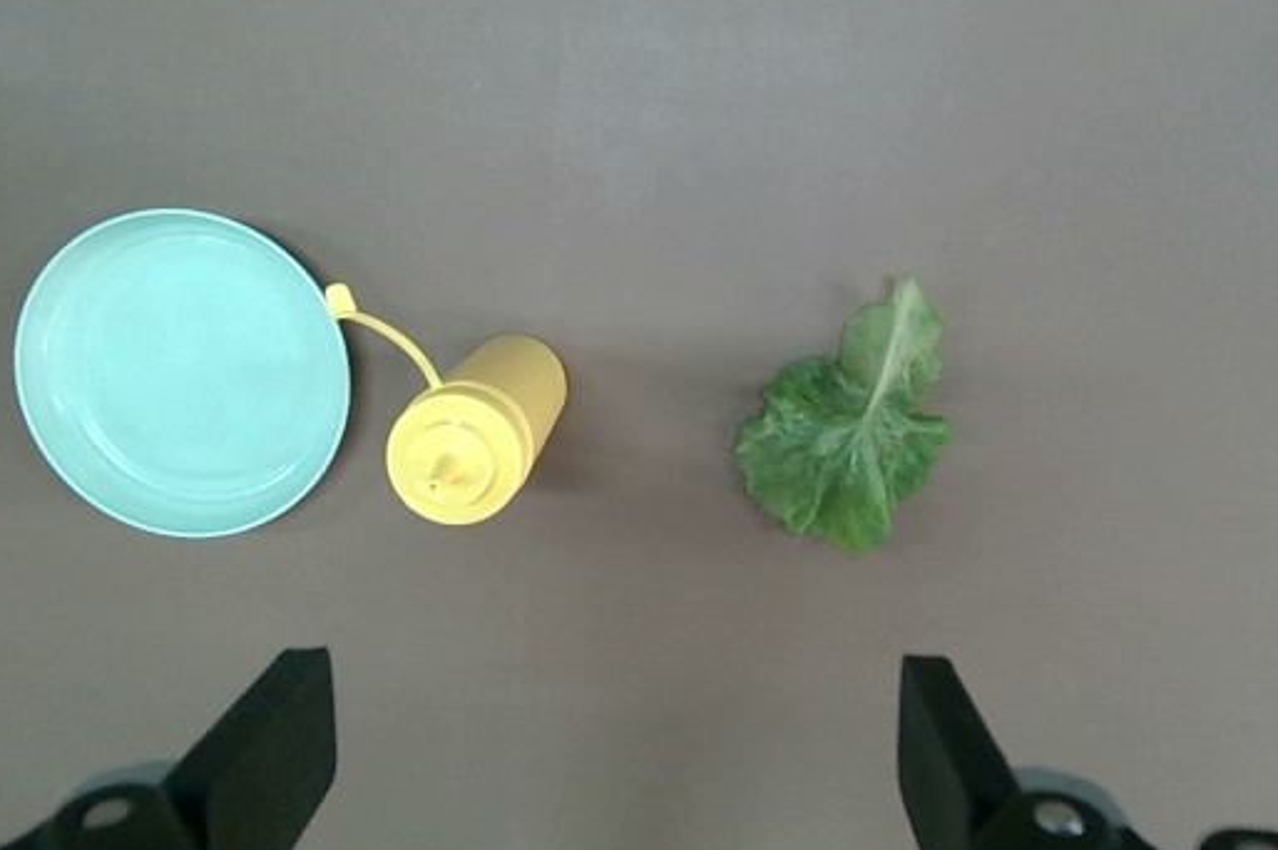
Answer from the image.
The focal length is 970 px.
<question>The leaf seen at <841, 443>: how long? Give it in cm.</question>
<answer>Along its longest axis, the leaf seen at <841, 443> measures 15.3cm.</answer>
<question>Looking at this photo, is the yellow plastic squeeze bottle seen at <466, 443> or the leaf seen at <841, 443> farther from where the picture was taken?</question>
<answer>Between the yellow plastic squeeze bottle seen at <466, 443> and the leaf seen at <841, 443>, the object deeper in the scene is the leaf.</answer>
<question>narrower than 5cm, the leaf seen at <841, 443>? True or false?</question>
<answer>False</answer>
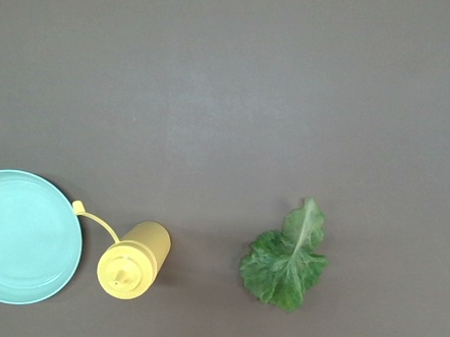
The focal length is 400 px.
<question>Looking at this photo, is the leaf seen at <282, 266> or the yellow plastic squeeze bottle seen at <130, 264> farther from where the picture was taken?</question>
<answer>Between the leaf seen at <282, 266> and the yellow plastic squeeze bottle seen at <130, 264>, the object deeper in the scene is the leaf.</answer>
